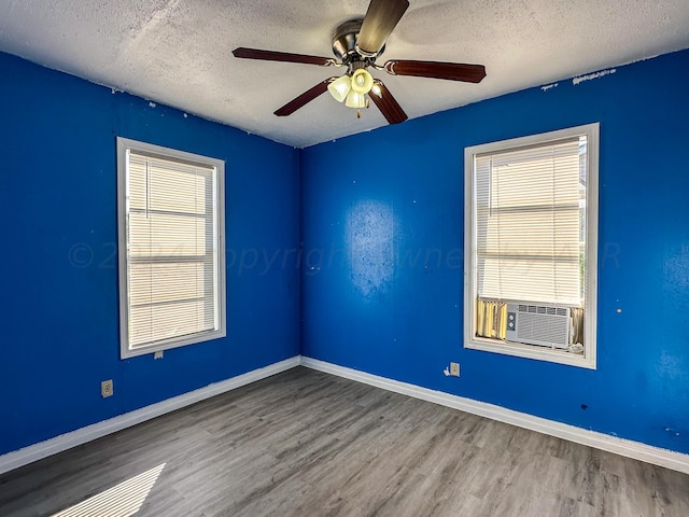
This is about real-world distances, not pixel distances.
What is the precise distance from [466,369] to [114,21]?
3.49m

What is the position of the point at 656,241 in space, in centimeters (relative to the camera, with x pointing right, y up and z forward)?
(207, 11, 230)

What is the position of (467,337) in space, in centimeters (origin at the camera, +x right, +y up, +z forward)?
(109, -70, 305)

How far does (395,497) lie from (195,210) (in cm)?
283

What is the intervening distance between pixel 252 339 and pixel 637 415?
10.9 ft

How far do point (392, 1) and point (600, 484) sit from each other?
9.31 ft

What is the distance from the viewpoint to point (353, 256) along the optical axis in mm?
3883

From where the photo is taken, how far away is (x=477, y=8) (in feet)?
5.96

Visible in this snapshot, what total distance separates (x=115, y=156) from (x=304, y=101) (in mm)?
1654

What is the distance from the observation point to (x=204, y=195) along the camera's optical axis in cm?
336

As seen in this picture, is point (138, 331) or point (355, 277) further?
point (355, 277)

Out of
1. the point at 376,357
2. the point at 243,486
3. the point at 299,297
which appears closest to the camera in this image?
the point at 243,486

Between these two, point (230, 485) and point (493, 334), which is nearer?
point (230, 485)

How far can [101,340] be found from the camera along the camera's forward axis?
2656 mm

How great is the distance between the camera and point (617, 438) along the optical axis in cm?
241

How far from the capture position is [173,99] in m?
2.91

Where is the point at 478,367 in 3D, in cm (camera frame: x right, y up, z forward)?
(116, -95, 301)

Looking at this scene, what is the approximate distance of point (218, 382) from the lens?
344 centimetres

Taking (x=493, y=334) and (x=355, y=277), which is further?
(x=355, y=277)

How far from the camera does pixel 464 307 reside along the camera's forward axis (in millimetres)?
3078

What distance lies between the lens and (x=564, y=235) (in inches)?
104

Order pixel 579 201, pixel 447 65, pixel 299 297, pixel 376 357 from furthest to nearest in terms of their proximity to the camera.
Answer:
pixel 299 297 → pixel 376 357 → pixel 579 201 → pixel 447 65

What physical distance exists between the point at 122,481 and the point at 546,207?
3.48 m
